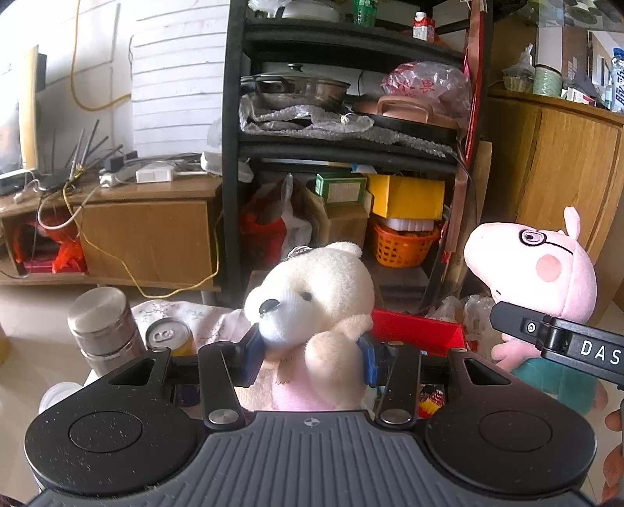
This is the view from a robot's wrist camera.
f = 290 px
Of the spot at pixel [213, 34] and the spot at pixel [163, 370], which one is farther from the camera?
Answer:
The spot at pixel [213, 34]
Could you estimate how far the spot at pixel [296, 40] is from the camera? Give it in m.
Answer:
About 0.461 m
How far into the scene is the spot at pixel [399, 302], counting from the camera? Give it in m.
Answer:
About 0.835 m
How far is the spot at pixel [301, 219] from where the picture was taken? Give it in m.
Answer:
About 0.777 m
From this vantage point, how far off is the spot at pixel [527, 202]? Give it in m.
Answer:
About 0.653 m
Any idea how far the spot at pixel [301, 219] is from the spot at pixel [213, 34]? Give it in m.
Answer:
About 0.659 m
